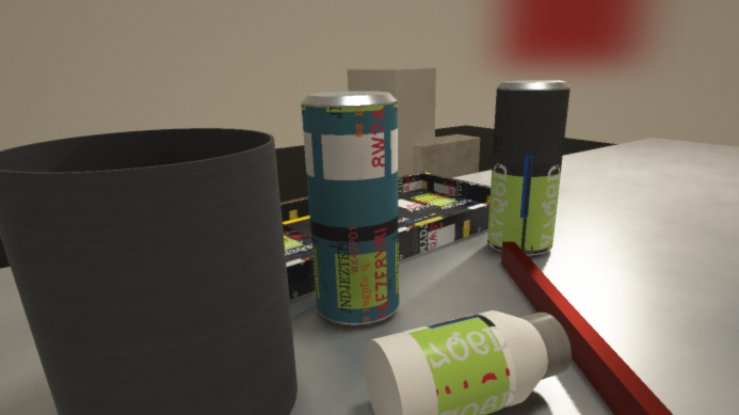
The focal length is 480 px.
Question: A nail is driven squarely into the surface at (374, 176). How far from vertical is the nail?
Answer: About 90 deg.

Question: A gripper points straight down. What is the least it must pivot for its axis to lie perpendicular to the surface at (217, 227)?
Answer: About 90 deg.

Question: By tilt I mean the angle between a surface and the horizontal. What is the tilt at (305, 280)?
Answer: About 90 deg.

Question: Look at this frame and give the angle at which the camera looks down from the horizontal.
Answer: About 16 deg.

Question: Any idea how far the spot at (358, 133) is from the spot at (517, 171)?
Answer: About 16.0 centimeters.

